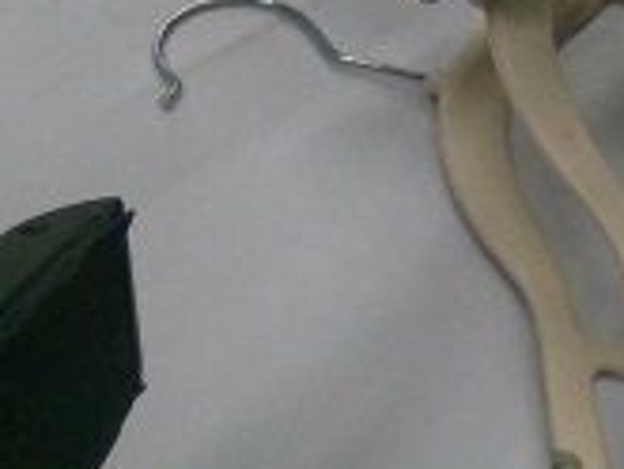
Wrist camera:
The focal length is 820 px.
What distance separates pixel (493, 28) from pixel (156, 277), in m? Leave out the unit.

0.107

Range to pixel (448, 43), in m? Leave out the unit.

0.248

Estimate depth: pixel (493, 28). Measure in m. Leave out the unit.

0.211

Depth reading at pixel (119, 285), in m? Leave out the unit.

0.093

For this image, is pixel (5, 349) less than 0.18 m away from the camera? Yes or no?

yes

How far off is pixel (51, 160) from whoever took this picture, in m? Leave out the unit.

0.207

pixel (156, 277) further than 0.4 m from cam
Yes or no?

no

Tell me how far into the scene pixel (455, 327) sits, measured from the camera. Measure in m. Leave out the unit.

0.188

